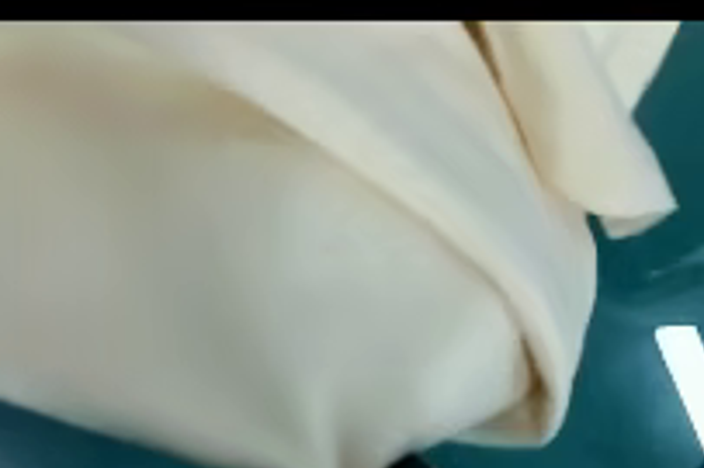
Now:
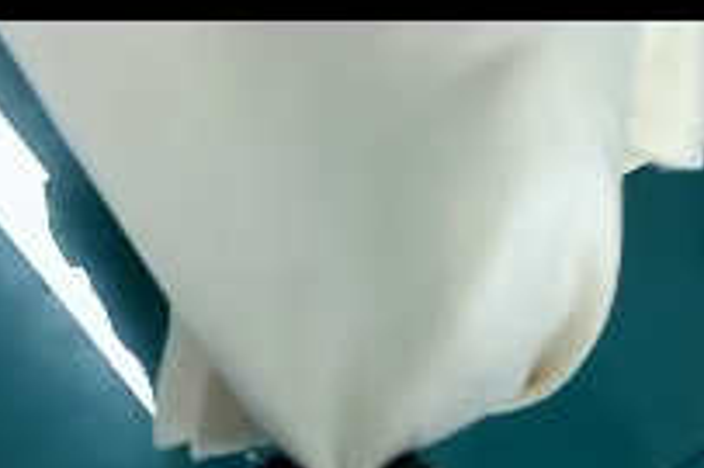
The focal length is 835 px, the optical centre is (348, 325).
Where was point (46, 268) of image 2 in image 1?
out of view
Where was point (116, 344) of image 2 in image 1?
out of view
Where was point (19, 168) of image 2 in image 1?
out of view
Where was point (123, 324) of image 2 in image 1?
out of view
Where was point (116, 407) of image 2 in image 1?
out of view
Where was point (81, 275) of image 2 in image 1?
out of view
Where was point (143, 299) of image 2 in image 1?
out of view
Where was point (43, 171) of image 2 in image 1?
out of view
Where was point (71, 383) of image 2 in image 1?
out of view
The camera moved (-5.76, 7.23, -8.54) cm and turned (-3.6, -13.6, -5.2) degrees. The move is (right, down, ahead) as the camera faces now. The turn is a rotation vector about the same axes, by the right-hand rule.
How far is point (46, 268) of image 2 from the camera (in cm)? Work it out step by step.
Same point in image 1: out of view, so can't triangulate
Estimated depth ≈ 32.4 cm
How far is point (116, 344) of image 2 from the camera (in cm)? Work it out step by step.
Same point in image 1: out of view, so can't triangulate
Estimated depth ≈ 33.7 cm
